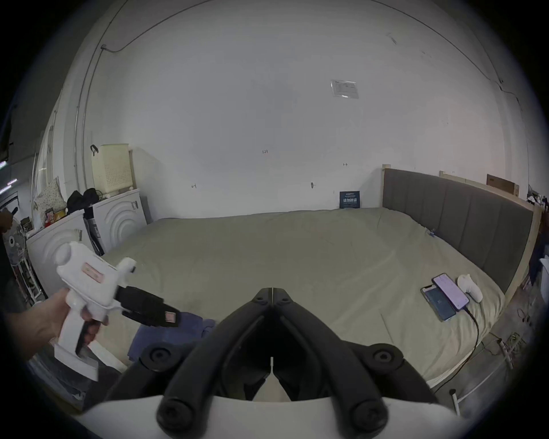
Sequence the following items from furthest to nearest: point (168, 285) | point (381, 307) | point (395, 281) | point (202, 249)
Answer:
1. point (202, 249)
2. point (168, 285)
3. point (395, 281)
4. point (381, 307)

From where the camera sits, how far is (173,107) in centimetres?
103.7

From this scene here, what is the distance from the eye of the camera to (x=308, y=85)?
3.124 feet

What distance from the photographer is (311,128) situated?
1073 millimetres

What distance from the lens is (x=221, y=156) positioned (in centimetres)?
117.9

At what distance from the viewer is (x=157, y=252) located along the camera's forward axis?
2.317 feet

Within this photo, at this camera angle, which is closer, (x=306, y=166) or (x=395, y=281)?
(x=395, y=281)

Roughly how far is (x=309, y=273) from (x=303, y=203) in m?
0.810

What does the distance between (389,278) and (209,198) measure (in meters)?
1.323

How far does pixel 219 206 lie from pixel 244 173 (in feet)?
1.152

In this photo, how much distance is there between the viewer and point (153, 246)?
0.776 metres

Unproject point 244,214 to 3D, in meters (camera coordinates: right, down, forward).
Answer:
(-0.242, -0.046, 1.313)

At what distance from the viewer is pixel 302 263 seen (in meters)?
0.574

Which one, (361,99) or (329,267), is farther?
(361,99)

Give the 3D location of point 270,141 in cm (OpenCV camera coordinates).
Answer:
(-3.3, -58.5, 112.5)

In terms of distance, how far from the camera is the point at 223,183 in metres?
1.246

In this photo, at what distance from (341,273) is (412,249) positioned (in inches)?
14.04
